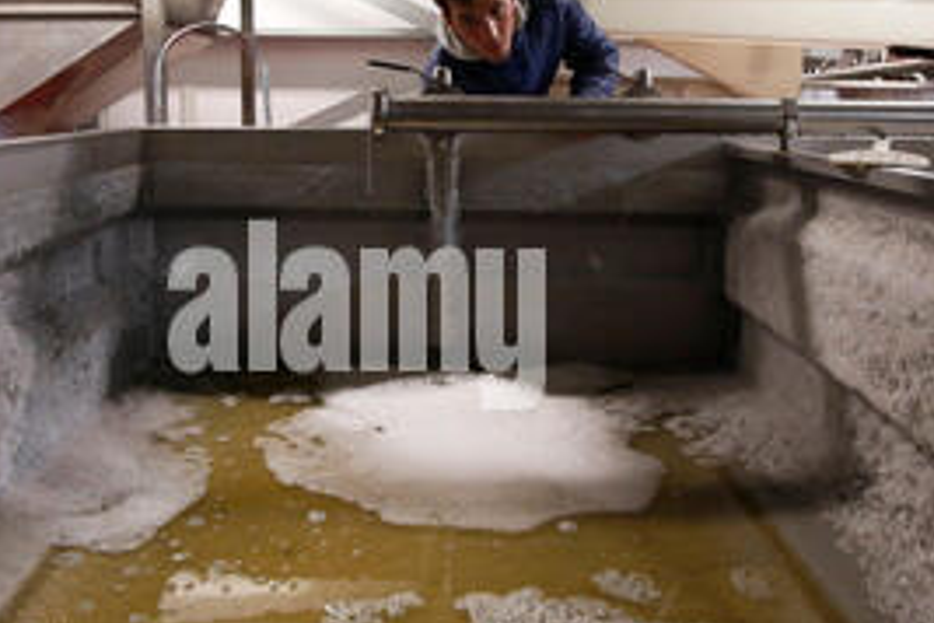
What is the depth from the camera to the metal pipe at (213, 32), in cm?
269.1
